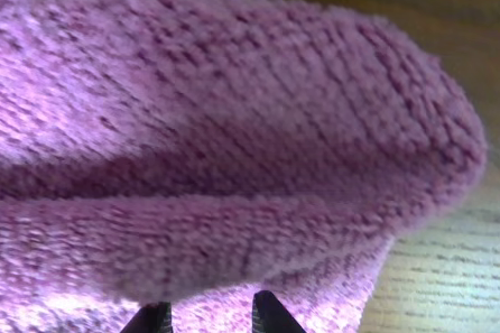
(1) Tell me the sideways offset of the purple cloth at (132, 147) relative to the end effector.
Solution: left: 1.7 centimeters
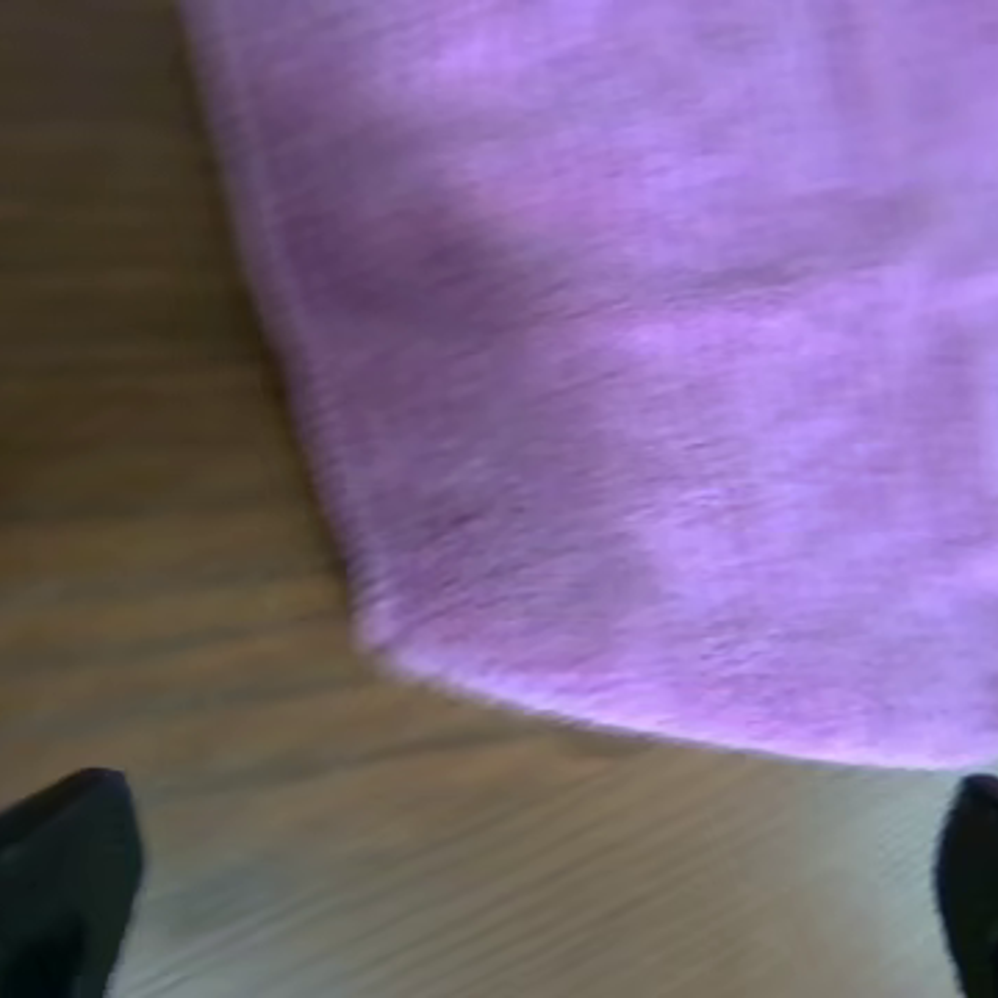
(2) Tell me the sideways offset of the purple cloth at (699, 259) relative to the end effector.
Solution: right: 4.0 centimeters
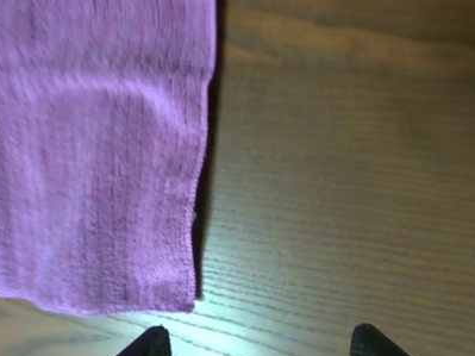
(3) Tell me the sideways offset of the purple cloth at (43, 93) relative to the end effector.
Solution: left: 12.9 centimeters
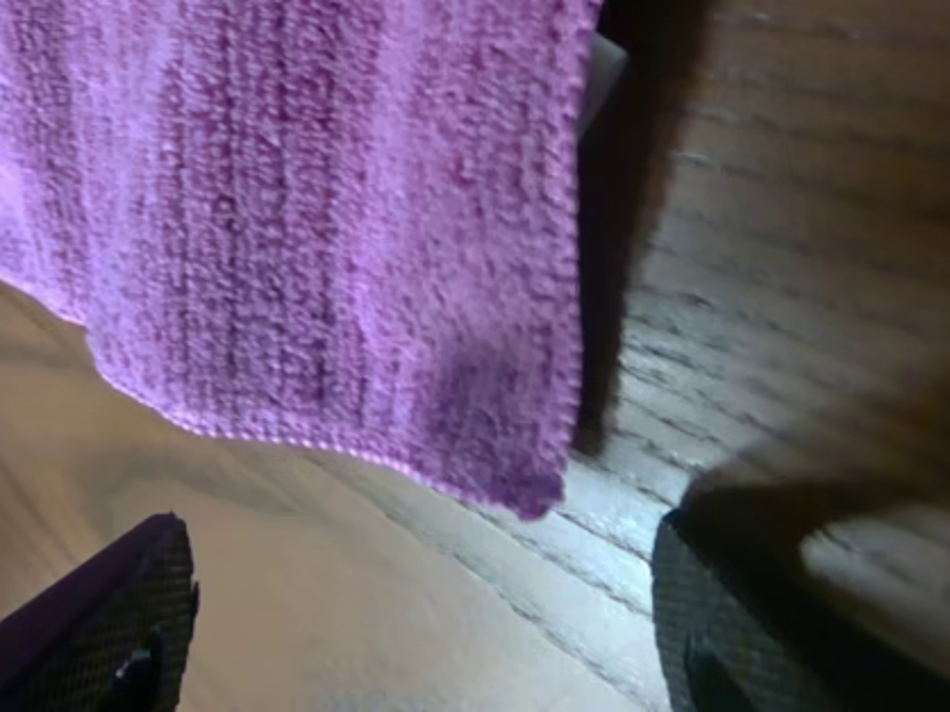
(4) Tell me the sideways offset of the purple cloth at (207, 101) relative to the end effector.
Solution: left: 3.1 centimeters
